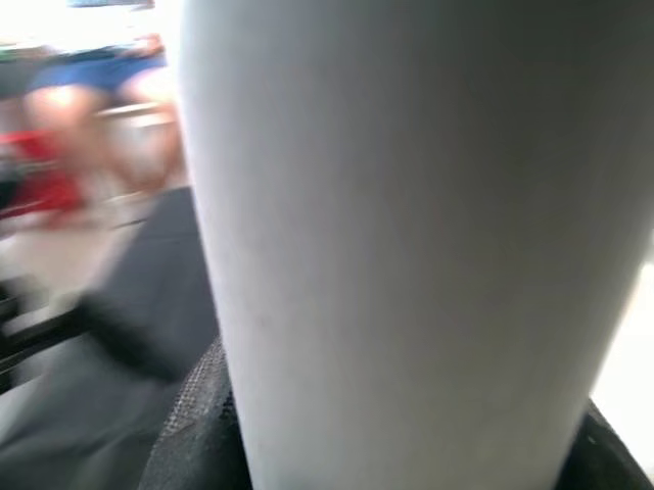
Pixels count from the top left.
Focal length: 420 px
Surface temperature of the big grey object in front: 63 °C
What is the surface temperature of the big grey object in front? The surface temperature of the big grey object is 63 °C.
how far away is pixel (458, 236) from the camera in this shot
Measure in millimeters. 47 mm.
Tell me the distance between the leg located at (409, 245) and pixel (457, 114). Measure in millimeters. Looks like 15 mm.
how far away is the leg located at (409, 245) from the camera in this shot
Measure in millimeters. It's roughly 48 mm from the lens.
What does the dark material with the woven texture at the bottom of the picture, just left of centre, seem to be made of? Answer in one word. Mesh
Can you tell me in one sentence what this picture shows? A smooth, grey, tapering object fills most of the view up close, with dark fabric-like material around its lower part and a blurry background with someone in blue shorts and something red on the left.
